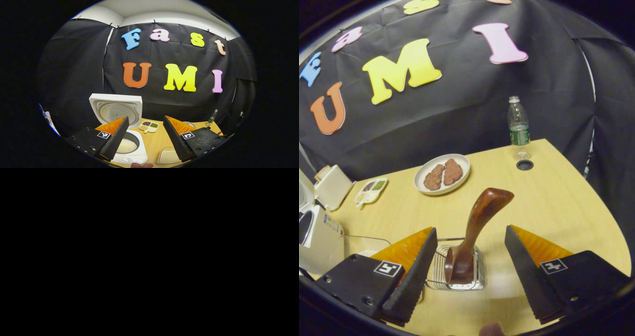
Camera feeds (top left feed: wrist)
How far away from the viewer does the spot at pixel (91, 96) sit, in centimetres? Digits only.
23.2
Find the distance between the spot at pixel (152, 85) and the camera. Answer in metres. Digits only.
0.721
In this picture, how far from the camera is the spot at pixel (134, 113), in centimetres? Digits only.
30.6
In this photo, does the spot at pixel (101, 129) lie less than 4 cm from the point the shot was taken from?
no
